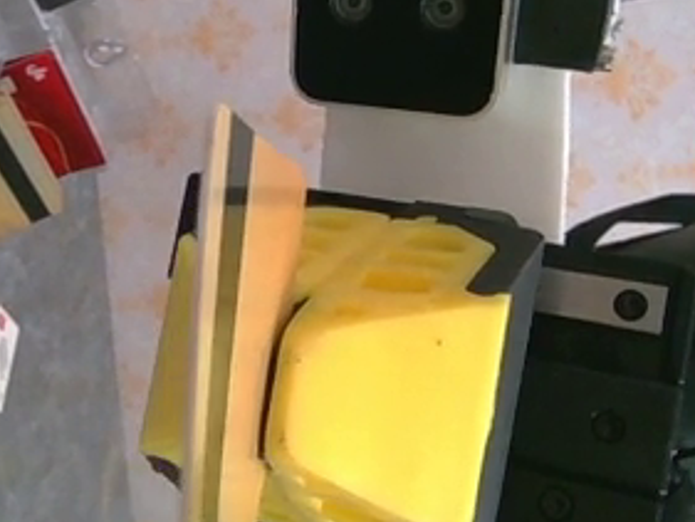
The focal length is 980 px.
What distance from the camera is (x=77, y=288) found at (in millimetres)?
686

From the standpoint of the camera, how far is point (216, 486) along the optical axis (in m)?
0.094

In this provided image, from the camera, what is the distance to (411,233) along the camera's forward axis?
0.164 m

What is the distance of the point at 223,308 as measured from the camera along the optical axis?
0.092 metres

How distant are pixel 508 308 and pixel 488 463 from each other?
0.022m

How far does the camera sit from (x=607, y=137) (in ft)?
2.423

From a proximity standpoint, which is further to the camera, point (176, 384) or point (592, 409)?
point (592, 409)

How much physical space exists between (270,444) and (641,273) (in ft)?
0.330

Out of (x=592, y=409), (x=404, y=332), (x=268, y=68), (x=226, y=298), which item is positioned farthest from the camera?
(x=268, y=68)

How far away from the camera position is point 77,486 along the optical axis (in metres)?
0.664

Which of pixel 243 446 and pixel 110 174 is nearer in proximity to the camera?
pixel 243 446

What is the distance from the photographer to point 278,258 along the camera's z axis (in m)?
0.112

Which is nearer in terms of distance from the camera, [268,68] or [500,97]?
[500,97]

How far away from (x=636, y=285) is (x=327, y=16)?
7.8 cm

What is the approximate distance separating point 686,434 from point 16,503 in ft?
1.417

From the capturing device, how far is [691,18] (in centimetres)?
71.9

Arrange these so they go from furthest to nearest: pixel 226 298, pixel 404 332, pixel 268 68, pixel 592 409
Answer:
pixel 268 68, pixel 592 409, pixel 404 332, pixel 226 298

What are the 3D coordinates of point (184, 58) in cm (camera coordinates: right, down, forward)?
(-13.3, -16.6, 77.8)

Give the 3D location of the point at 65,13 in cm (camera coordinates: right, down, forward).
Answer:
(-14.8, -13.0, 49.1)

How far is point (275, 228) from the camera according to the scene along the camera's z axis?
0.355ft

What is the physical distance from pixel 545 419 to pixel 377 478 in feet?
0.235

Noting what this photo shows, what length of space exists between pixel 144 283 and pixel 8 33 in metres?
0.338

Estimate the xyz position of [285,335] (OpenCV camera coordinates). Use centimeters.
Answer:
(-0.8, 0.9, 11.8)
